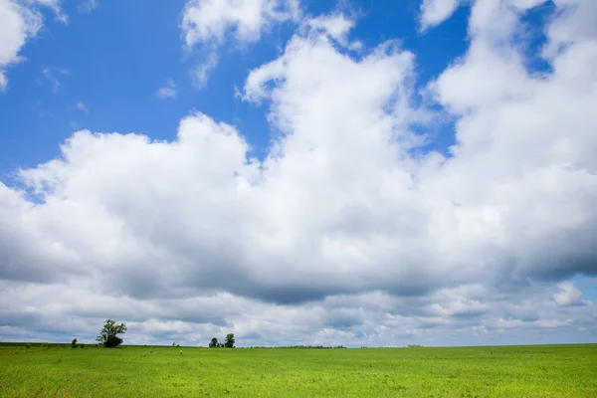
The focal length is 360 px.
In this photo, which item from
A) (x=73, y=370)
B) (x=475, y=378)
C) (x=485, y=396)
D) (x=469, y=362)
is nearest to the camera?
(x=485, y=396)

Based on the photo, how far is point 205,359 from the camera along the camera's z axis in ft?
243

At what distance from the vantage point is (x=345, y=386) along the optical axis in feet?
117

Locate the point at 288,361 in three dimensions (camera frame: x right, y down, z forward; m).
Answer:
(-2.05, 31.86, 69.94)

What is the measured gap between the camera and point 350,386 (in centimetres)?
3575

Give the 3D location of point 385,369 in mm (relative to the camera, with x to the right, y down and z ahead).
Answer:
(12746, 24982, 52281)

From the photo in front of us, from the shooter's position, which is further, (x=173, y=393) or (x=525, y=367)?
(x=525, y=367)

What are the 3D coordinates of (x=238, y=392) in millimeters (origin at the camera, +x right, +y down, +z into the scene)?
(-5563, 17884, 33000)

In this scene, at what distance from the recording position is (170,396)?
101ft

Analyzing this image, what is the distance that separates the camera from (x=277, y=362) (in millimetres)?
66500

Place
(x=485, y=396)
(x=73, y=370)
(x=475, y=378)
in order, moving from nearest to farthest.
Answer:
(x=485, y=396)
(x=475, y=378)
(x=73, y=370)

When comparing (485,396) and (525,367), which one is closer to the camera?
(485,396)

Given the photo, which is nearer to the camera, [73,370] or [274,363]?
[73,370]

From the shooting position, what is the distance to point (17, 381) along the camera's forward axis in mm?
37938

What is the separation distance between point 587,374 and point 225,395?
3979 centimetres

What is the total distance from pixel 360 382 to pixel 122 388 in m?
24.0

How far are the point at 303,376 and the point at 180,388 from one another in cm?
1530

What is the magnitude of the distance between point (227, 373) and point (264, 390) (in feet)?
53.2

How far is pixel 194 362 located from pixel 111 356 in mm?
23530

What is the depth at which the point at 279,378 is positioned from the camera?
42000 mm

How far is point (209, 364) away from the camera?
61.9 meters

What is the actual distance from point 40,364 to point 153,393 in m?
38.7

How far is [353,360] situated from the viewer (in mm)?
72812
